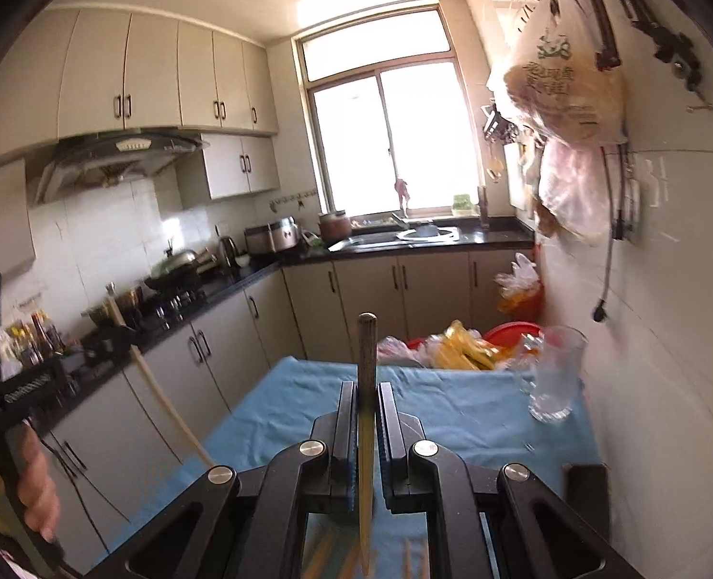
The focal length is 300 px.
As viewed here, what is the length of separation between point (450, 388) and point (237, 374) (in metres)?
1.17

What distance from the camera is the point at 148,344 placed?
2.984 feet

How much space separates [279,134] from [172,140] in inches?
43.27

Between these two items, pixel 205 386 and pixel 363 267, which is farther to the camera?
pixel 363 267

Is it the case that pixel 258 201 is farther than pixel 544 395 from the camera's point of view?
Yes

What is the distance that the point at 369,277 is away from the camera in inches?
62.98

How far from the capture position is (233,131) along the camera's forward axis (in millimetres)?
1607

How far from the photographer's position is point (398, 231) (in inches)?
75.79

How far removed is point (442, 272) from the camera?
1448mm

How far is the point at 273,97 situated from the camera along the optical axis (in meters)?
1.90

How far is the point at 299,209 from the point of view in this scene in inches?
86.22

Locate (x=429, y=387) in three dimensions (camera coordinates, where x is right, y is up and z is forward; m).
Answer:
(0.145, -0.194, 0.551)

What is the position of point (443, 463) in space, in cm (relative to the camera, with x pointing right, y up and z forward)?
(2.3, -4.6, 6.6)

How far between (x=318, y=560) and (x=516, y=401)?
428 millimetres

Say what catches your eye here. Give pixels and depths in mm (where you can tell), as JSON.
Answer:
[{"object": "darker-topped chopstick", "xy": [367, 414], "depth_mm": 115}, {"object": "glass mug", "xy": [554, 380]}]

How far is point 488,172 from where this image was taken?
157.0cm

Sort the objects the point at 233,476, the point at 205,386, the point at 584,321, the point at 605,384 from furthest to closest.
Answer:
the point at 205,386 > the point at 584,321 > the point at 605,384 > the point at 233,476

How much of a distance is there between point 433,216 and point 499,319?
0.88 meters
